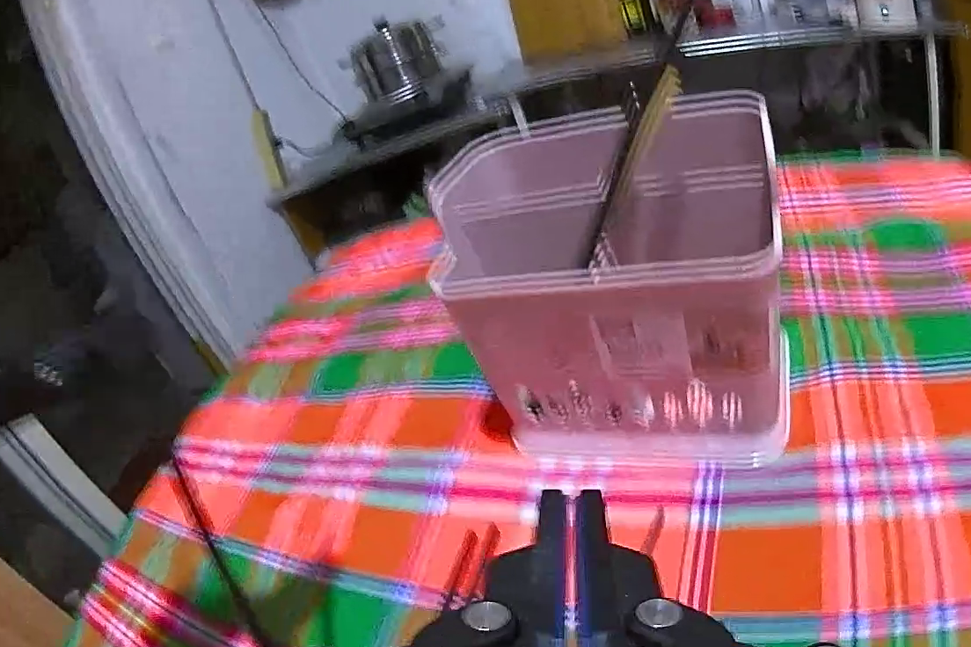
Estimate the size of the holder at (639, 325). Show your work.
Real size ≈ 17.2 cm
Edge pixels: (600, 111), (616, 458)
Size in the image = sqrt((616 - 600)^2 + (458 - 111)^2) = 347 px
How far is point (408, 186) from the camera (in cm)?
142.5
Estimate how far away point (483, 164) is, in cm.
26.1
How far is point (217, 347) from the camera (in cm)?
127.9
